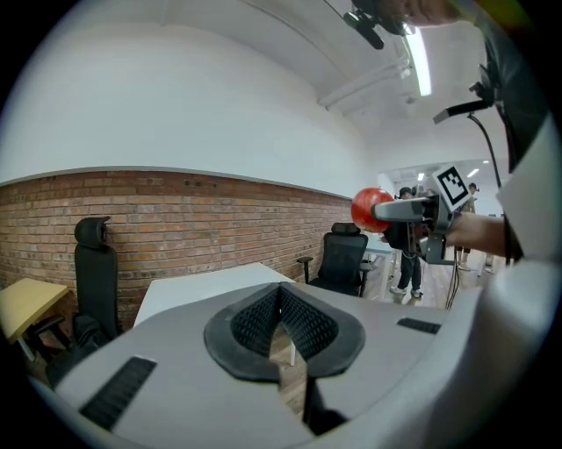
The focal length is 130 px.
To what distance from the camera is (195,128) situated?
62.1 cm

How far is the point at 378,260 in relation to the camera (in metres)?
2.750

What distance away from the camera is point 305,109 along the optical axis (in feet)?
4.041

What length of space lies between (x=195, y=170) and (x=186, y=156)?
0.095m

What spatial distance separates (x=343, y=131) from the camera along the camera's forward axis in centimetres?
181.9

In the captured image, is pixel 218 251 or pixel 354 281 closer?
pixel 218 251

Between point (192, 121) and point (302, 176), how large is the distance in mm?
961

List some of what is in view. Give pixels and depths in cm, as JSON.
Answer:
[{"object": "red ball", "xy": [369, 209], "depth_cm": 17.8}]

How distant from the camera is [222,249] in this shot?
891mm

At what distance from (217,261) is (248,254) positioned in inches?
9.78

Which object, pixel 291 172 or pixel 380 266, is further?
pixel 380 266

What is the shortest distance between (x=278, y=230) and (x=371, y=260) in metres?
2.594

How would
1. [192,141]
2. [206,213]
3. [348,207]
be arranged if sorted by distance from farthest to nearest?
[348,207] > [206,213] > [192,141]

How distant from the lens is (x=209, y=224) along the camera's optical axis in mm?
838

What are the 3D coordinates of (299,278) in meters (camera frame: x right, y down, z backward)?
(0.224, 0.618, -1.376)

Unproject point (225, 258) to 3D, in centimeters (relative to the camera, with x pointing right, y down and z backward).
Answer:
(-39.1, 26.3, -90.2)

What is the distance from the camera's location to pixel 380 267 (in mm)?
2453

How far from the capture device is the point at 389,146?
2.076m
